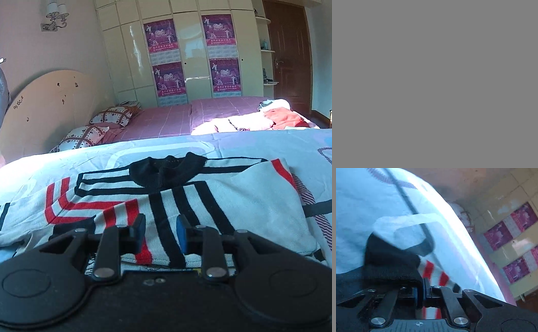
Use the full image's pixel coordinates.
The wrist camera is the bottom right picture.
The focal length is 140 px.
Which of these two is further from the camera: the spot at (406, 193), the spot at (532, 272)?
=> In terms of distance to the camera, between the spot at (406, 193) and the spot at (532, 272) the larger belongs to the spot at (532, 272).
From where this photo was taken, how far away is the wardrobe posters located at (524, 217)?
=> The camera depth at the wardrobe posters located at (524, 217) is 2.07 m.
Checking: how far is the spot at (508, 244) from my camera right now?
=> By my estimate, the spot at (508, 244) is 2.30 m from the camera.
